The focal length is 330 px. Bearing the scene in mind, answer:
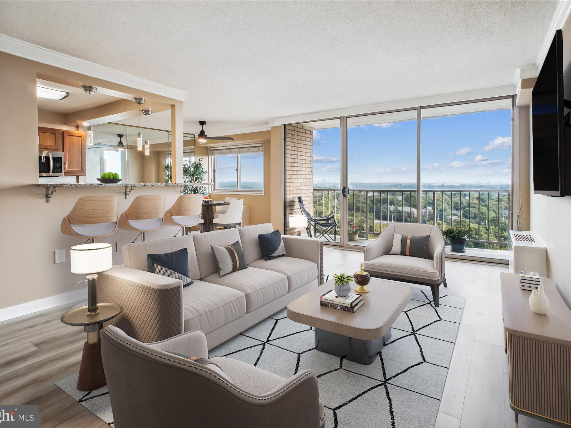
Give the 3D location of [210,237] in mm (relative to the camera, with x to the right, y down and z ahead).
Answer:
(-716, 227, 3191)

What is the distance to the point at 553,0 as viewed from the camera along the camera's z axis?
99.6 inches

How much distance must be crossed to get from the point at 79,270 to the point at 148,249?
65 centimetres

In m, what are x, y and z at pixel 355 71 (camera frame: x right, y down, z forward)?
(0.86, -1.74, 4.06)

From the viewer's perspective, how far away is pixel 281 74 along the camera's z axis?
418cm

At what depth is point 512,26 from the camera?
2953mm

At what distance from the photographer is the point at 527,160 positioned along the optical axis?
451 cm

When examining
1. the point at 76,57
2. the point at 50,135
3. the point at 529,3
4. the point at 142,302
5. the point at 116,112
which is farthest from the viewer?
the point at 50,135

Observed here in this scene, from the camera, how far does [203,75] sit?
13.8 ft

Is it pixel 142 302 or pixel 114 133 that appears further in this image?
pixel 114 133

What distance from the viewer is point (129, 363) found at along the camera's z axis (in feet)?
3.03

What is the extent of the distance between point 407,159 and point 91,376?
5785mm

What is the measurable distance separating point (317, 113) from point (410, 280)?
4.07 meters

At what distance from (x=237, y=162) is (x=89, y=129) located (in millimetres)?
4390

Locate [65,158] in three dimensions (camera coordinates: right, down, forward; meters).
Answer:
(-4.20, -1.06, 6.42)

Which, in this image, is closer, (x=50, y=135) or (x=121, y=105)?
(x=121, y=105)

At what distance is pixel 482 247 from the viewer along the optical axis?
5845mm

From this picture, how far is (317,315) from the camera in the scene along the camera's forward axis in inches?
86.3

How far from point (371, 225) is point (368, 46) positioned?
4038mm

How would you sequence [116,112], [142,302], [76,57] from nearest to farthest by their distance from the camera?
[142,302], [76,57], [116,112]

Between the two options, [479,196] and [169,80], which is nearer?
[169,80]

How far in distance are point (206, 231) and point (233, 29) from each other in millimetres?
4212

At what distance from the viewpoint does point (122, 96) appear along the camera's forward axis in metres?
4.44
